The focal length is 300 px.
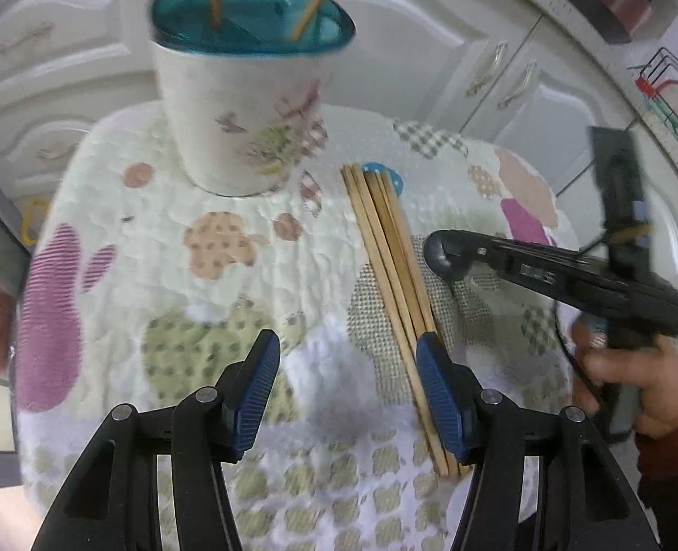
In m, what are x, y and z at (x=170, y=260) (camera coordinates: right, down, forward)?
(-0.103, -0.009, 0.164)

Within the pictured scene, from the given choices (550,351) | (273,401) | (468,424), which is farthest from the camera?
(550,351)

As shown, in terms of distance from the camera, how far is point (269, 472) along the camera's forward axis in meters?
0.130

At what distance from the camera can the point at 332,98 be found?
1.185 feet

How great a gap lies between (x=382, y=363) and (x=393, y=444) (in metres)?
0.051

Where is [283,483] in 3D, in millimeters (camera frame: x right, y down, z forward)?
(-30, 110, 129)

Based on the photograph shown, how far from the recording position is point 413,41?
0.288m

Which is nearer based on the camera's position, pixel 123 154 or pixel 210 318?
pixel 210 318

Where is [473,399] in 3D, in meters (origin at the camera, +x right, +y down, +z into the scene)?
(0.037, 0.035, 0.074)

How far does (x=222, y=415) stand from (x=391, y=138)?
11.02 inches

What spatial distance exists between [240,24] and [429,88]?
0.309 meters

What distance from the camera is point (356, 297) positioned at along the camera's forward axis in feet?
0.623

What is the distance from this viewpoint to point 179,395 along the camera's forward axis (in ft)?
0.439

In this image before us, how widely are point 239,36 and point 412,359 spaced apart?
0.799 ft

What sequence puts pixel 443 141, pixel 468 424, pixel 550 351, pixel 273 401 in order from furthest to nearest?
pixel 443 141 > pixel 550 351 > pixel 273 401 > pixel 468 424

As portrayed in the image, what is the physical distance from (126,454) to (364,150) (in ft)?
0.887

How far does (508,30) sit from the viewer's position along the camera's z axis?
25.6cm

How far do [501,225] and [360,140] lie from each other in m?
0.164

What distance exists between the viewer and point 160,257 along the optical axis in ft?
0.535

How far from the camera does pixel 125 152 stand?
18.5 cm

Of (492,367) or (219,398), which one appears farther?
(492,367)

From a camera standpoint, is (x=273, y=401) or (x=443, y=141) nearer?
(x=273, y=401)

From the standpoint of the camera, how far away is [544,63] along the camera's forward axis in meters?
0.298
